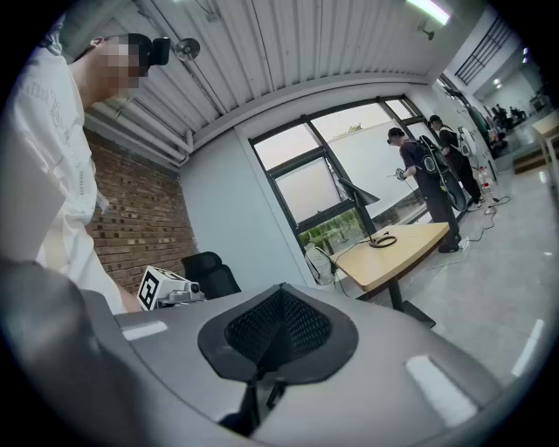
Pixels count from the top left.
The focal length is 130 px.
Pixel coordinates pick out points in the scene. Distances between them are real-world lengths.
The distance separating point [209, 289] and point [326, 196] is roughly 5.7 feet.
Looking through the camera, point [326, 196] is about 5.9 feet away.
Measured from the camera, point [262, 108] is 4.8 feet away.
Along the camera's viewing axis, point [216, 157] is 5.2 feet out.
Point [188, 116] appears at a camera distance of 4.0 feet.
